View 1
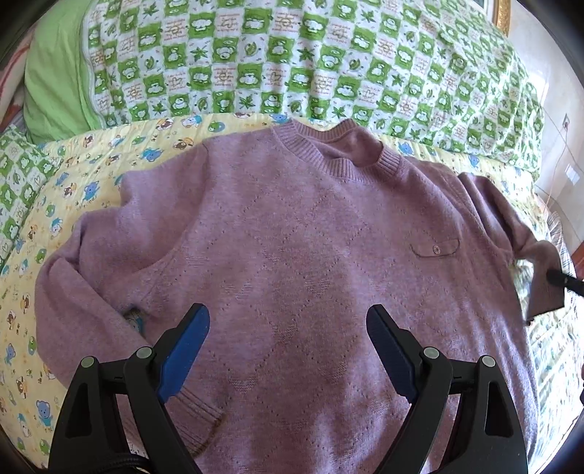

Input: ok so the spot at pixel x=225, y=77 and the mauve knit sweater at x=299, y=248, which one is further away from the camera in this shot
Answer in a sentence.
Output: The spot at pixel x=225, y=77 is the more distant one.
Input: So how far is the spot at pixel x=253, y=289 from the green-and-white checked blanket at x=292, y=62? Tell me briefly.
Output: Roughly 31.0 centimeters.
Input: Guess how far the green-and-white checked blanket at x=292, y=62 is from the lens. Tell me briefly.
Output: Depth: 24.8 centimeters.
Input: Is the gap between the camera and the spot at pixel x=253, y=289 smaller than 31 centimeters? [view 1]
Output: yes
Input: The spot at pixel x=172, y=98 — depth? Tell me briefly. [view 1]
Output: Around 27.7 centimeters.
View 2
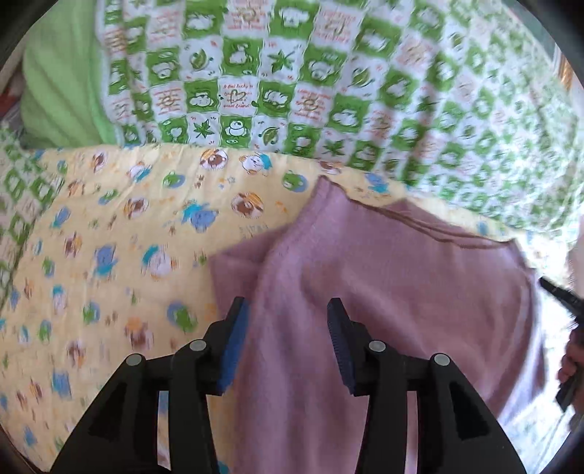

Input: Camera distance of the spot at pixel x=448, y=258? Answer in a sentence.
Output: I'd estimate 20.6 centimeters.
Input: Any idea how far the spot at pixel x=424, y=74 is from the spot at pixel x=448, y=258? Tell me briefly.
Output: Around 20.7 centimeters.
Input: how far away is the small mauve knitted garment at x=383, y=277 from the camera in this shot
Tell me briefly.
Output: 18.7 centimeters or so.
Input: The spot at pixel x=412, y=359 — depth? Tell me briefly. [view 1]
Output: Maybe 6.4 centimeters.
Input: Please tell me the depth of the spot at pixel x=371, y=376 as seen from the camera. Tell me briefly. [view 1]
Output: Estimated at 15.9 centimeters.
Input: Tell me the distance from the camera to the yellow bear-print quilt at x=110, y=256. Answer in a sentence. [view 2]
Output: The depth is 16.6 centimeters.
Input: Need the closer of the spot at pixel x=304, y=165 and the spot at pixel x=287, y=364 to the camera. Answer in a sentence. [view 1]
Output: Pretty sure it's the spot at pixel x=287, y=364.
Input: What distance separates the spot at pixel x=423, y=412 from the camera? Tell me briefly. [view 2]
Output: Looks like 4.9 centimeters.
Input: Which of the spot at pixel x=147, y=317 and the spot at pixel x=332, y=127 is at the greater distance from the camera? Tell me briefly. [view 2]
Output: the spot at pixel x=332, y=127
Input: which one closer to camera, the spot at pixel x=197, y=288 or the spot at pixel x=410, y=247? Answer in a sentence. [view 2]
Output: The spot at pixel x=197, y=288 is closest.
